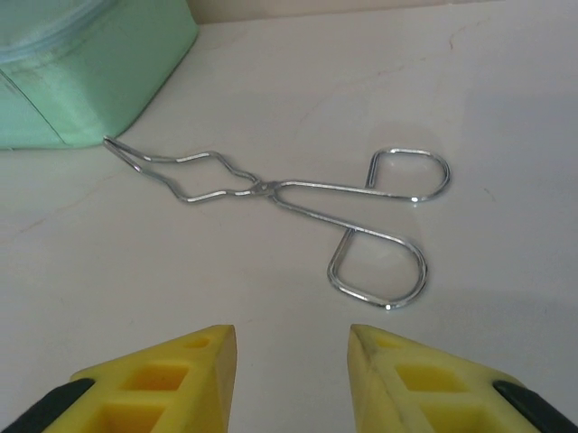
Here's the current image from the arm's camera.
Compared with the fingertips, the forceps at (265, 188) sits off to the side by 1.7 cm left.
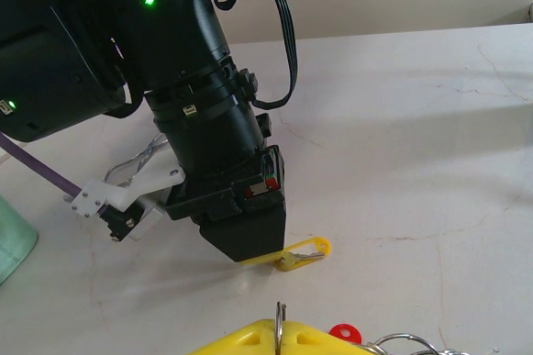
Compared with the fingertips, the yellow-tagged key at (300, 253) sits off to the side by 1.9 cm right.
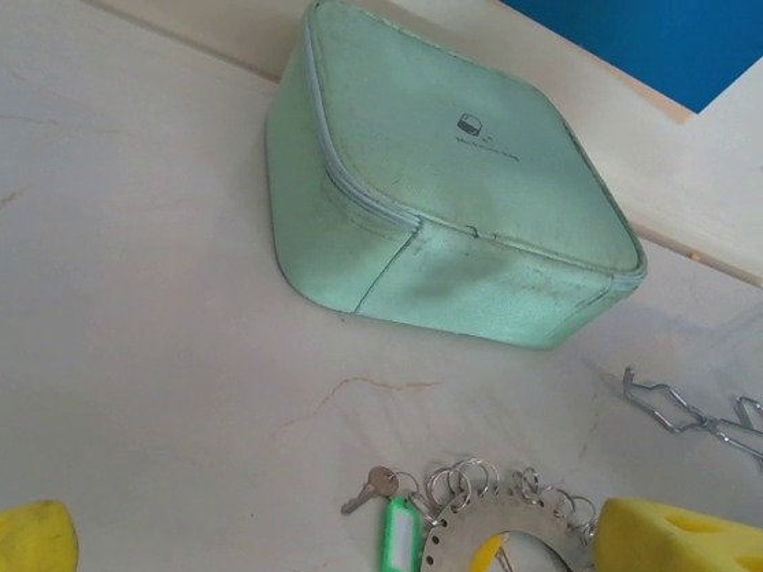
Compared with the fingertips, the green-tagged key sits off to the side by 3.3 cm right.
